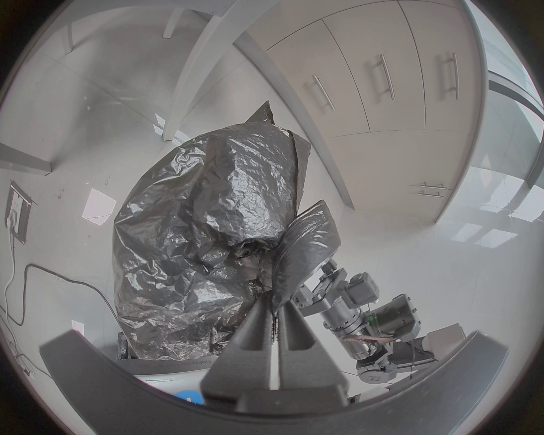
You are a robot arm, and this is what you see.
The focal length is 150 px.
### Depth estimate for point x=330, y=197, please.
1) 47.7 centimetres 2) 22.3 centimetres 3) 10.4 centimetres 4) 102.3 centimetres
4

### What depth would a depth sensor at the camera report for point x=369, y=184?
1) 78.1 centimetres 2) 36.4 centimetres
1

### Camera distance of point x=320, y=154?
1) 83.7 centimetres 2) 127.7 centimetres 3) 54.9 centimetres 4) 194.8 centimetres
1

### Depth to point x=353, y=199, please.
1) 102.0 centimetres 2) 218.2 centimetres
1

